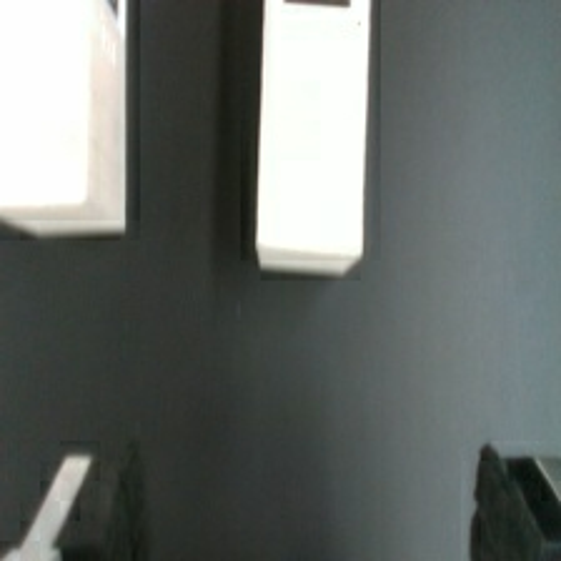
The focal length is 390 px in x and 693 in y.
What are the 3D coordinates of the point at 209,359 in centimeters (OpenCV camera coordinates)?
(-2.7, 1.7, 14.1)

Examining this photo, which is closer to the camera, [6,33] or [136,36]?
[6,33]

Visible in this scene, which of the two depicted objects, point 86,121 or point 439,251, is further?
point 439,251

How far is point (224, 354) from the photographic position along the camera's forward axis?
0.141 meters

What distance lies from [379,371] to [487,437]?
41mm

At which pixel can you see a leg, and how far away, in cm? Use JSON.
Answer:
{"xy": [314, 138], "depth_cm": 11.5}

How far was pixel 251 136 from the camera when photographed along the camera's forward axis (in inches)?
5.73

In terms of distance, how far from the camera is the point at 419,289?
0.145 metres

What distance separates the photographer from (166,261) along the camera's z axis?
14.2 centimetres

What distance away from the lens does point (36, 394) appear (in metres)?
0.138

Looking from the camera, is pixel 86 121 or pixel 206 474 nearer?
pixel 86 121

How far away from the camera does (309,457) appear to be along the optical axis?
14.0cm

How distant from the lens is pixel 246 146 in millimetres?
145

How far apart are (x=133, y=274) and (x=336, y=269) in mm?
72

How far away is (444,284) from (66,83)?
0.129m

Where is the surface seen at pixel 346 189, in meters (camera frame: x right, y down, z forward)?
(0.018, -0.014, 0.114)

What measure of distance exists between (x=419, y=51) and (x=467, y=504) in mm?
95

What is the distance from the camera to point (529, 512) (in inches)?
2.78
